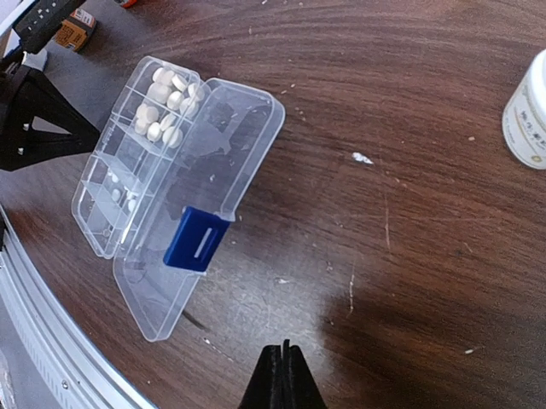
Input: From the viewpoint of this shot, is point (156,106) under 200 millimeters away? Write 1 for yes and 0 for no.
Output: 1
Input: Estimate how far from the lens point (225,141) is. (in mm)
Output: About 149 millimeters from the camera.
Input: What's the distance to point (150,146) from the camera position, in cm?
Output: Approximately 16.6 centimeters.
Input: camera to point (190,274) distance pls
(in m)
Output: Close to 0.142 meters.
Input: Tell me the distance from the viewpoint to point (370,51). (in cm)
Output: Roughly 12.3 centimeters.
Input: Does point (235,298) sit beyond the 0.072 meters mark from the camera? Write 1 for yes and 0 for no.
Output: 1
